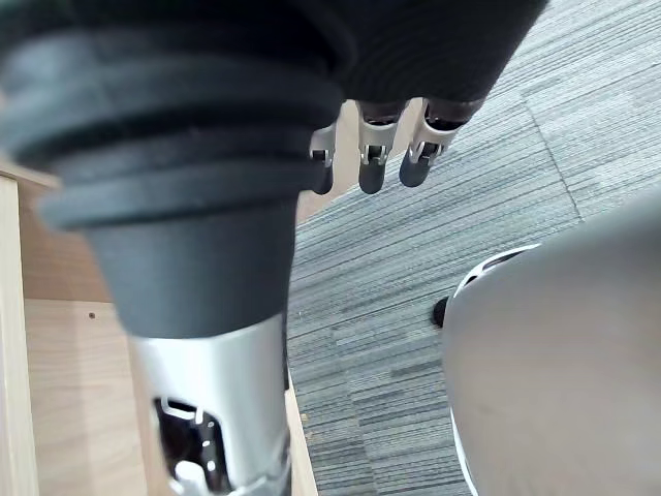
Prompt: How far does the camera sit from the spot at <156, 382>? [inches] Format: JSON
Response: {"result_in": 2.5}

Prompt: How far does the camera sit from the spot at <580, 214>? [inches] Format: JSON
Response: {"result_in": 20.4}

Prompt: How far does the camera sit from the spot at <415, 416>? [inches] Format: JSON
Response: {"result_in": 22.1}

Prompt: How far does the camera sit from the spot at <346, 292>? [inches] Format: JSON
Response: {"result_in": 25.5}

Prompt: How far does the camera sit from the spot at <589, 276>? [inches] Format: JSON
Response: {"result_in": 5.9}

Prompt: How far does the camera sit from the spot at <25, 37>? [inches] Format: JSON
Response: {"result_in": 1.5}

